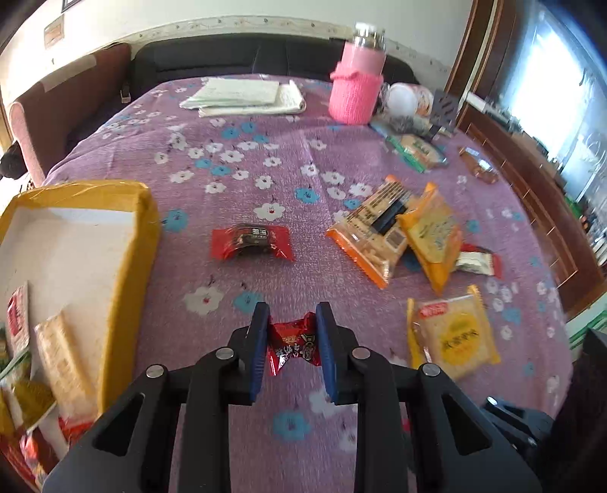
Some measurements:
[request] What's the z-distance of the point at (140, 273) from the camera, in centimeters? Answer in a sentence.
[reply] The z-distance from the camera to the point at (140, 273) is 13.7 cm.
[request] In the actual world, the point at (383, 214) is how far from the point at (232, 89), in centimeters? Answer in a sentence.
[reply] The point at (232, 89) lies at a distance from the point at (383, 214) of about 40.1 cm.
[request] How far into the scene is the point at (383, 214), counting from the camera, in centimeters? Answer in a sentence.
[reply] In this image, the depth of the point at (383, 214) is roughly 20.0 cm.
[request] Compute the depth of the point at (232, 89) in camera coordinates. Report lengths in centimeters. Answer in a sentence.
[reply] From the viewpoint of this photo, the point at (232, 89) is 38.4 cm away.
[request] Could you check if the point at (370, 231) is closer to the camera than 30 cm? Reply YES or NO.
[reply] YES
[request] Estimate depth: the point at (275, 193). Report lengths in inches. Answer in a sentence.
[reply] In camera coordinates, the point at (275, 193) has a depth of 8.8 in.
